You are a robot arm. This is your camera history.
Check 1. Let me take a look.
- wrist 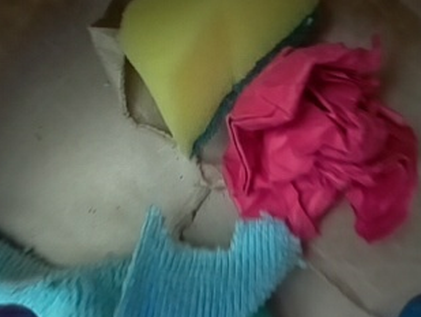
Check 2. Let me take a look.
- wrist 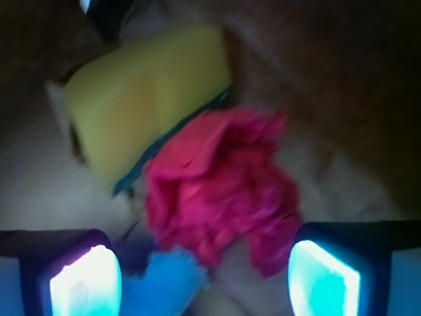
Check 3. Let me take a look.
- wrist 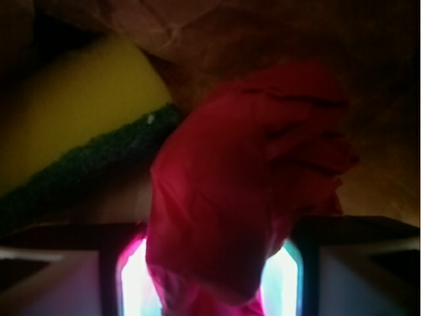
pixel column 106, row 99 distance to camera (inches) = 3.0
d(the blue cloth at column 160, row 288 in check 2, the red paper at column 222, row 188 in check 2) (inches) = 1.5
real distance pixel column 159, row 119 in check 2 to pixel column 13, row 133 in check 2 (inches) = 3.0
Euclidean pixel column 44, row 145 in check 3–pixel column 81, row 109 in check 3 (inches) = 0.7
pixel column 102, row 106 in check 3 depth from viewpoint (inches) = 3.0
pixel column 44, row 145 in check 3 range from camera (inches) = 2.9
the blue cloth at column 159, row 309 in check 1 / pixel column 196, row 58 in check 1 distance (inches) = 2.5
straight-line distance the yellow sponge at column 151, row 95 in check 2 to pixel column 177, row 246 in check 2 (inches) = 1.9
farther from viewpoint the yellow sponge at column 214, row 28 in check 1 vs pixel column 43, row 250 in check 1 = pixel column 43, row 250 in check 1
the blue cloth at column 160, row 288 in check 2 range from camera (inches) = 2.7
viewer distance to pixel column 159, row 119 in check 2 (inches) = 2.8
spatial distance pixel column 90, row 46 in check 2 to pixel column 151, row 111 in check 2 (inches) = 2.4
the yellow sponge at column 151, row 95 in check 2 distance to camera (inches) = 2.7
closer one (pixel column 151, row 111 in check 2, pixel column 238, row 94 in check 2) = pixel column 151, row 111 in check 2
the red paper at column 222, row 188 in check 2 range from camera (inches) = 2.4
